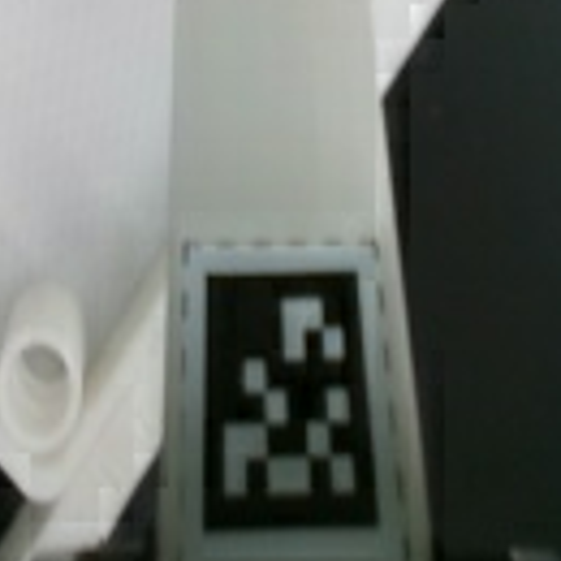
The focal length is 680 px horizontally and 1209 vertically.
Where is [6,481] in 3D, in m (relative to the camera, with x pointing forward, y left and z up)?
(0.315, 0.128, -0.053)

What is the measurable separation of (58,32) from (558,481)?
0.286 m

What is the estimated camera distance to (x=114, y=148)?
0.922 feet

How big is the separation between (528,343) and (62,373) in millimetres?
225

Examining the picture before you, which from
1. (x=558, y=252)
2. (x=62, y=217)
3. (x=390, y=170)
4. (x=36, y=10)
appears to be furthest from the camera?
(x=558, y=252)

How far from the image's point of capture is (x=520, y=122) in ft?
1.039

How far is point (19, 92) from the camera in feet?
0.879

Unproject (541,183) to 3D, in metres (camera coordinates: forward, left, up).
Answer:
(0.327, -0.122, 0.026)

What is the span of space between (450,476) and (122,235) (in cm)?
18.5

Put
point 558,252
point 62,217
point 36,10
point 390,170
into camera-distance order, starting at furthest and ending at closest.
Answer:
point 558,252 → point 390,170 → point 62,217 → point 36,10

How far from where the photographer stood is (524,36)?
307 mm

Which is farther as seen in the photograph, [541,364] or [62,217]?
[541,364]

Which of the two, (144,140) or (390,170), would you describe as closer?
(144,140)

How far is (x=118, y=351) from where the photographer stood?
0.286 m

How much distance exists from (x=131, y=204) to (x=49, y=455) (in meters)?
0.069

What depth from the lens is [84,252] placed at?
0.289 meters

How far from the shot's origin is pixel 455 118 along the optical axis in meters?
0.310

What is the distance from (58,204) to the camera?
0.282 metres

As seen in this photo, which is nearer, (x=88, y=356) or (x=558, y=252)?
(x=88, y=356)

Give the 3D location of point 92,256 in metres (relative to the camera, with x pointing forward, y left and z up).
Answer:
(0.291, 0.081, 0.006)

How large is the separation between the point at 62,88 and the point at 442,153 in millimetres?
167

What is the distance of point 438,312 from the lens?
33.5 cm

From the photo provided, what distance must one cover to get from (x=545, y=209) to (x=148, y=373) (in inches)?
7.54
